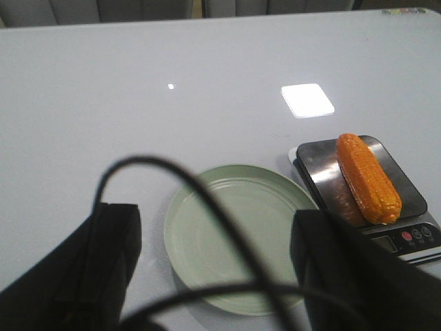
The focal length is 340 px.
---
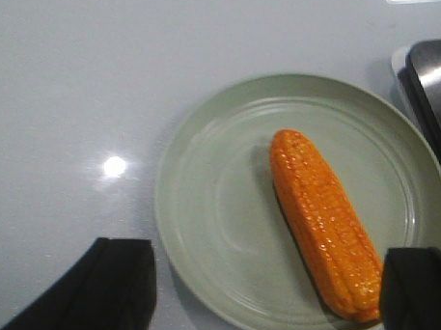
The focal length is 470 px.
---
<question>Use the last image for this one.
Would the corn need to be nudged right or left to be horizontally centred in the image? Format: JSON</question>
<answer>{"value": "left"}</answer>
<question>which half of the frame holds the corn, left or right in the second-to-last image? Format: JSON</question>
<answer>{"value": "right"}</answer>
